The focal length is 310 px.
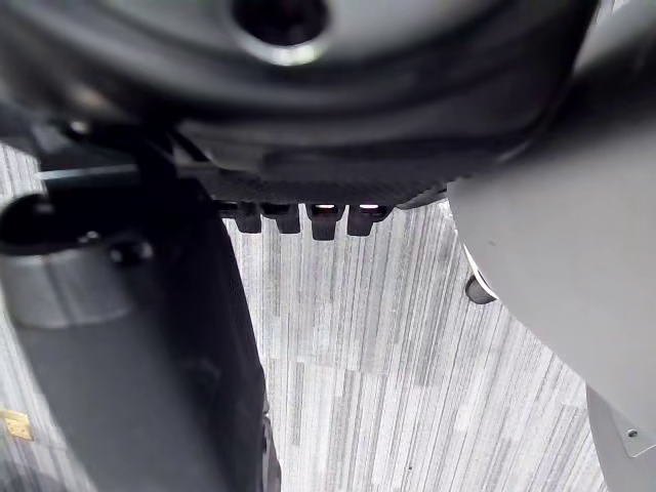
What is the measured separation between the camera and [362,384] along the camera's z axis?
28.90 inches

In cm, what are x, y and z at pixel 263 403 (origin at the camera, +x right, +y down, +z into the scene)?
(-2.0, 4.3, 8.8)

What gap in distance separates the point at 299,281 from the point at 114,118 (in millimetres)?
621

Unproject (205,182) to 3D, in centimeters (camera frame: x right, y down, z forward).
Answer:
(-2.8, -1.5, 6.8)

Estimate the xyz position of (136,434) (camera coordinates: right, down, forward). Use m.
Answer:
(-0.036, 0.033, 0.057)

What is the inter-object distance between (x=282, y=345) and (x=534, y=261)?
2.323 feet

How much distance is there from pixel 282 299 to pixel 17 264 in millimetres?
656

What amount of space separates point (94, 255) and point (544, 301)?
0.101 m

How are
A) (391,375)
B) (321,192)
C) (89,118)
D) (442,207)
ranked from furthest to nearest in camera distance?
(391,375) > (442,207) > (321,192) > (89,118)

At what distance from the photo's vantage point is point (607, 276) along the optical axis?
0.068m

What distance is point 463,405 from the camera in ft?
2.332

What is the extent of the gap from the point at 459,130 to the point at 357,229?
0.083 m

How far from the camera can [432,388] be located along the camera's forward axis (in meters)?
0.706

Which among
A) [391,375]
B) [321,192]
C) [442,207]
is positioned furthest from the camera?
[391,375]

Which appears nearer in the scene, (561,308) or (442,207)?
(561,308)

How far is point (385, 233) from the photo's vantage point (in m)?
0.594

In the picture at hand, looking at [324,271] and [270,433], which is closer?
[270,433]

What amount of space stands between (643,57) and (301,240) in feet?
1.923

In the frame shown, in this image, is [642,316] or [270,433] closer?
[642,316]

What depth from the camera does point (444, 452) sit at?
772mm

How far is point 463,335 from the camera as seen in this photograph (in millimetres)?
645

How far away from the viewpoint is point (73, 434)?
5.5 centimetres

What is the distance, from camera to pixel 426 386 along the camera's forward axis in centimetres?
70.7
